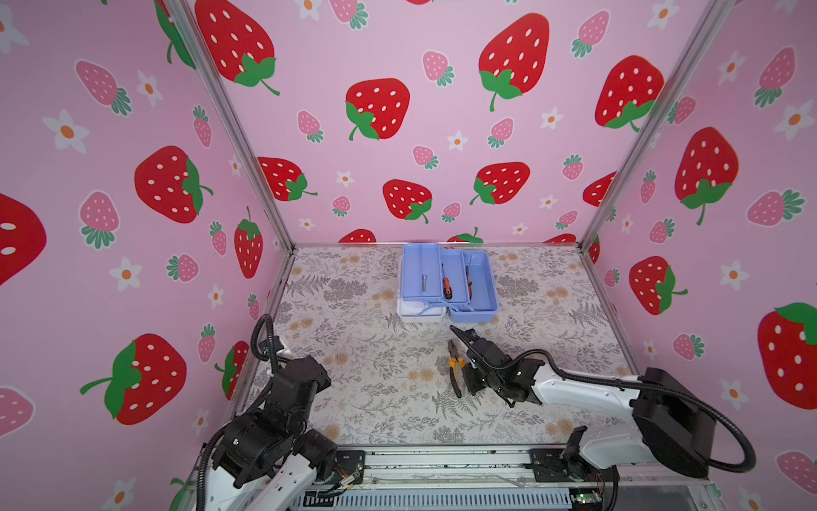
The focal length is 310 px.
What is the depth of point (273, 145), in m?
0.961
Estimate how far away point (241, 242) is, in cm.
96.2
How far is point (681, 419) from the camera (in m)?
0.454
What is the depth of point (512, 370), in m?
0.653
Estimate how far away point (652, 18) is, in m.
0.729
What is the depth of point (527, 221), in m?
1.207
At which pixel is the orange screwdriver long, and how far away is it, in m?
(447, 286), 0.999 m
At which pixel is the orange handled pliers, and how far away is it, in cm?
(470, 283), 110.8 cm
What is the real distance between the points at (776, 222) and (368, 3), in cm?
96.1
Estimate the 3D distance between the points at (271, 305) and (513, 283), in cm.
87.8
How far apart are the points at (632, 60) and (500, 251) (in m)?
0.665
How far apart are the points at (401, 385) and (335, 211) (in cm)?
67.3
